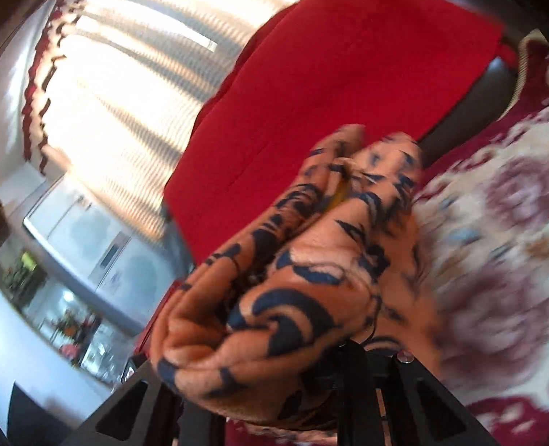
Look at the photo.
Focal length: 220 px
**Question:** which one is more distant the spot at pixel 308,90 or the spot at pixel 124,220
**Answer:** the spot at pixel 124,220

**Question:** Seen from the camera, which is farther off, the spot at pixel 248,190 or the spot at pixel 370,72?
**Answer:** the spot at pixel 248,190

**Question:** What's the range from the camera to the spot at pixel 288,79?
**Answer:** 18 inches

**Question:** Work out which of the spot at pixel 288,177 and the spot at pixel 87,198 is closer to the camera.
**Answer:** the spot at pixel 288,177

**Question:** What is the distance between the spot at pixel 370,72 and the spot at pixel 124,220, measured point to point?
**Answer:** 58 inches

